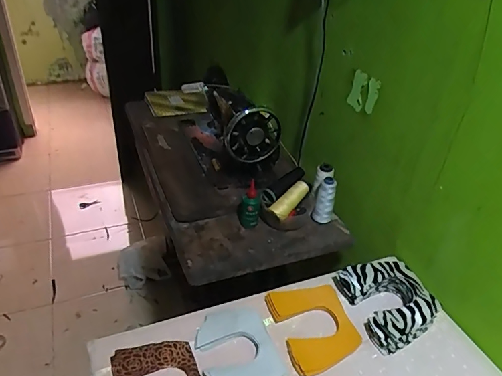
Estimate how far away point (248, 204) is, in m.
0.894
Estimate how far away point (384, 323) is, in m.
0.720
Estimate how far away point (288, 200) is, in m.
0.917
